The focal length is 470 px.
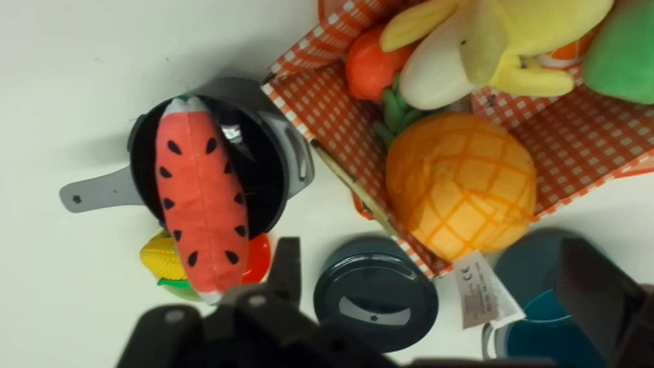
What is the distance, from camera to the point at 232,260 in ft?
1.023

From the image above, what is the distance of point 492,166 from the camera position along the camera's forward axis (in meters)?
0.260

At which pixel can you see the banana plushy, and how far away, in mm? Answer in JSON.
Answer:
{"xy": [540, 10], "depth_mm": 251}

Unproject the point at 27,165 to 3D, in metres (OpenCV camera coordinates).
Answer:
(-0.275, -0.017, 0.440)

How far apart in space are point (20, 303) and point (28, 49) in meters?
0.279

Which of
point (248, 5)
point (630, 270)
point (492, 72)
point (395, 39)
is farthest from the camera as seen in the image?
point (630, 270)

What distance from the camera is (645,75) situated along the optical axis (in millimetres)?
266

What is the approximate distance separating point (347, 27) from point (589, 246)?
193mm

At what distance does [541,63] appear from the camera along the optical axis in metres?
0.310

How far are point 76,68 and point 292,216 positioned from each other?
0.716ft

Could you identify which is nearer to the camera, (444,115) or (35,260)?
(444,115)

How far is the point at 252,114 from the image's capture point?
0.308m

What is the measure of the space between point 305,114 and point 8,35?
27.4 centimetres

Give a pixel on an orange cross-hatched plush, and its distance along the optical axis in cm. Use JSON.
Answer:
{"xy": [463, 181], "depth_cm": 26.0}

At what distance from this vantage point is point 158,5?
1.213ft

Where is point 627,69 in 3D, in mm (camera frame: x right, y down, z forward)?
(171, -65, 270)

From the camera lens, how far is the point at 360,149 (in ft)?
1.071

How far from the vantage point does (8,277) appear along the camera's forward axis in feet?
1.638

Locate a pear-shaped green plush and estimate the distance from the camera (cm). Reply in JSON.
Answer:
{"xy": [651, 43], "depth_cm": 25.7}

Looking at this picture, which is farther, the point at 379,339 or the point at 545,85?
the point at 379,339

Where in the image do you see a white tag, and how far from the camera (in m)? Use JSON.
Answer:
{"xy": [483, 293], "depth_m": 0.256}
